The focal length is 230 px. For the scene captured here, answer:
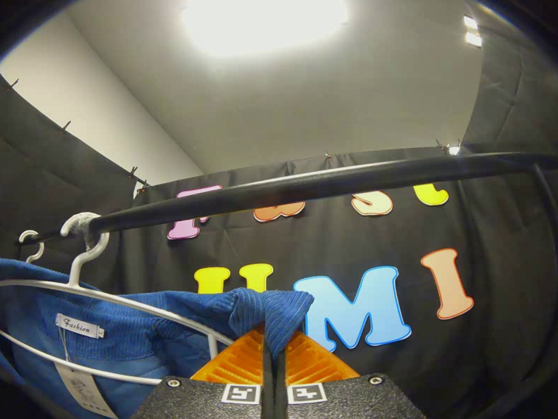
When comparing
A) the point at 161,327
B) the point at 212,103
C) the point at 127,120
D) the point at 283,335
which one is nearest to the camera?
the point at 283,335

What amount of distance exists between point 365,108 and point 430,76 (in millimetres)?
947

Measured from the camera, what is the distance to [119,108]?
158.6cm

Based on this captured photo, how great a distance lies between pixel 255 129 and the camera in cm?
243.9

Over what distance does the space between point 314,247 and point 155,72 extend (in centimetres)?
228.1

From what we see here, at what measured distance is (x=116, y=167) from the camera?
109.7 centimetres

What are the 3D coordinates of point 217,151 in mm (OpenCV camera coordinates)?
(-766, -842, 2696)

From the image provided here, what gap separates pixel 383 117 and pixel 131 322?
2797 millimetres

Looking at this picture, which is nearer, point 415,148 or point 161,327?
point 161,327

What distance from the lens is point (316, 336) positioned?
53.6 cm

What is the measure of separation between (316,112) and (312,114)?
0.055m

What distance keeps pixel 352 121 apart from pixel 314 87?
0.644 metres

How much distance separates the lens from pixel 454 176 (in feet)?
0.354

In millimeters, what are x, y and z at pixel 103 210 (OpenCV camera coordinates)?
(-906, -4, 910)

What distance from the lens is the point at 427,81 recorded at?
5.479ft

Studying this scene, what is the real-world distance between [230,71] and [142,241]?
72.83 inches

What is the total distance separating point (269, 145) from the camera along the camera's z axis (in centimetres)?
266.5

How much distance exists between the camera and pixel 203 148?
2.631 m

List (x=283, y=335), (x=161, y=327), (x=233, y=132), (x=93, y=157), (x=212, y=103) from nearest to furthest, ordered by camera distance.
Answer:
(x=283, y=335)
(x=161, y=327)
(x=93, y=157)
(x=212, y=103)
(x=233, y=132)

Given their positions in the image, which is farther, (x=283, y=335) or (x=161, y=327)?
(x=161, y=327)

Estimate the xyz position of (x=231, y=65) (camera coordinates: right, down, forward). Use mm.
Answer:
(-429, -1523, 1660)

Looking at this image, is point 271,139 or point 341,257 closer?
point 341,257

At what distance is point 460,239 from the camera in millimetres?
638
